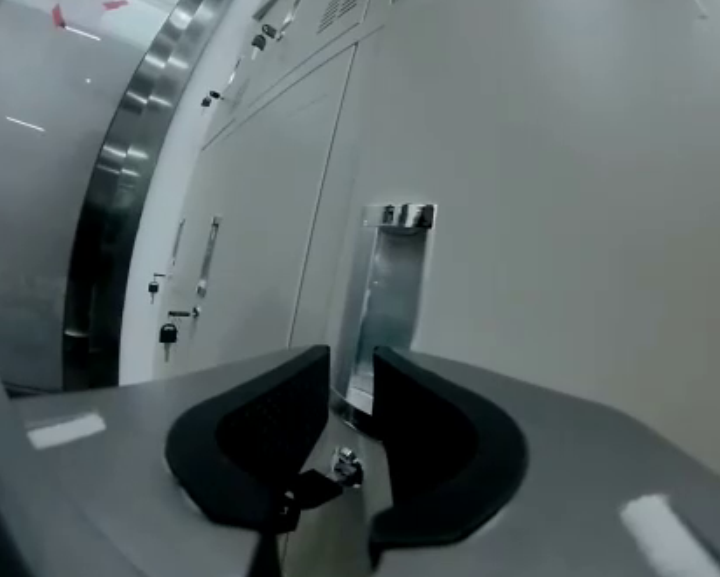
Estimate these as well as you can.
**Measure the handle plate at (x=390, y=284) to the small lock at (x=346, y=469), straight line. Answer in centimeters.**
approximately 10.1 cm

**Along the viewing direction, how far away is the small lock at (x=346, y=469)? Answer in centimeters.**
approximately 13.3 cm

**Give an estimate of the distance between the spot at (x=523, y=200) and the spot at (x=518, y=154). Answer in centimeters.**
approximately 1.8 cm

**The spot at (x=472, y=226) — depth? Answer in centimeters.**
approximately 9.3 cm

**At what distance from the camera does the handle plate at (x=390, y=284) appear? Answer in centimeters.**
approximately 11.9 cm

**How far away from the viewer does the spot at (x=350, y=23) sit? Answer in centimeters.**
approximately 16.5 cm

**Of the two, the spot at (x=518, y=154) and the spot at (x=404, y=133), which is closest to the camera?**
the spot at (x=518, y=154)

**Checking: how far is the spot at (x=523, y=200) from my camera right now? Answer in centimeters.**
approximately 8.0 cm

